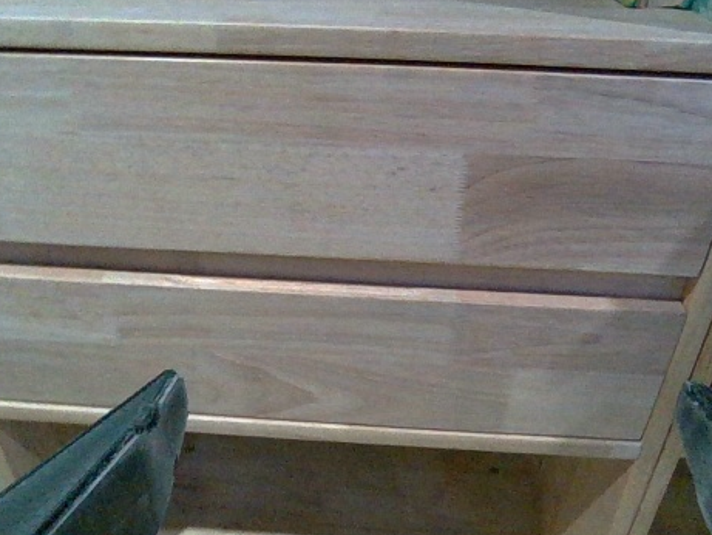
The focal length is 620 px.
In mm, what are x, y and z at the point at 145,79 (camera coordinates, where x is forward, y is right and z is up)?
(372, -125, 112)

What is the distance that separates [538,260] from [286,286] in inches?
7.02

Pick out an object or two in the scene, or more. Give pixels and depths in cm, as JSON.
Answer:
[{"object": "drawer fronts", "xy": [315, 153], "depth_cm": 38.7}]

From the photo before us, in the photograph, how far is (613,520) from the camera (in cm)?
55.7

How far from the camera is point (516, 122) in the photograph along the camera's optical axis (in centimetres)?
36.3

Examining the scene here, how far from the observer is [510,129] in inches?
14.37

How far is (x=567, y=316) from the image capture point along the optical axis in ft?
1.43

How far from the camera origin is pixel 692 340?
436 mm

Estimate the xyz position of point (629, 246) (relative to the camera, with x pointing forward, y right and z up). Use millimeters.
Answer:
(401, 181, 14)

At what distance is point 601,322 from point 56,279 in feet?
1.31

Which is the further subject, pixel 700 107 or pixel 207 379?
pixel 207 379

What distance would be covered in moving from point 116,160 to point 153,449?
353 millimetres

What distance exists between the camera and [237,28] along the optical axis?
0.35 meters

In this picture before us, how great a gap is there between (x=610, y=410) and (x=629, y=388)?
0.086 ft

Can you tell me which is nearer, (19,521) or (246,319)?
(19,521)

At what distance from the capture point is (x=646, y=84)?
344 mm

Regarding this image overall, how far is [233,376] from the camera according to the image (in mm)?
498
